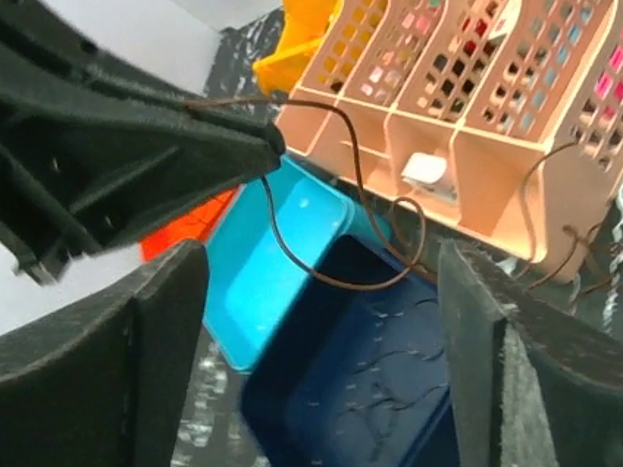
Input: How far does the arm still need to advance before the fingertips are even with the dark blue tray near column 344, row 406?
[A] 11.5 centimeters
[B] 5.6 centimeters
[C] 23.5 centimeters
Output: [A]
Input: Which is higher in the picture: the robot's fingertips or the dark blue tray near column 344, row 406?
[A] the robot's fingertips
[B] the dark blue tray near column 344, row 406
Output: [A]
